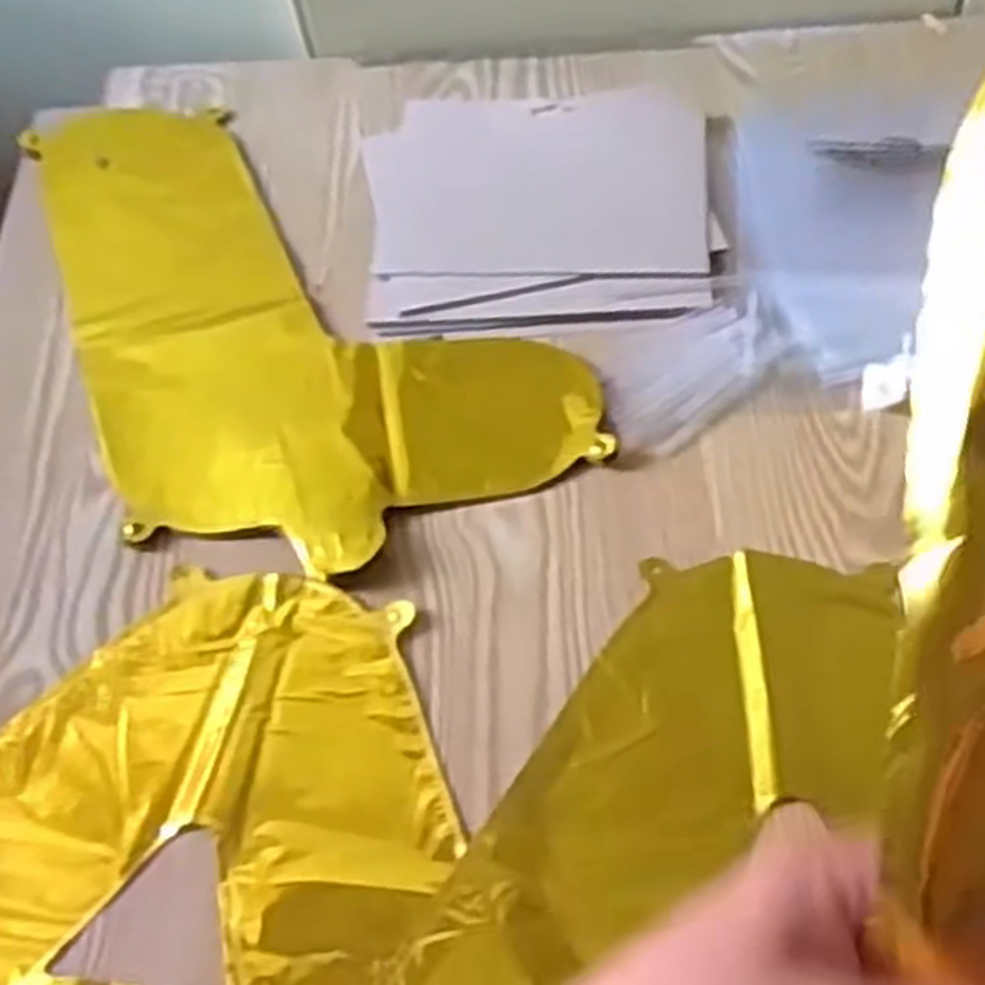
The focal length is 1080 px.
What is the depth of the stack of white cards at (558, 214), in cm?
64.2
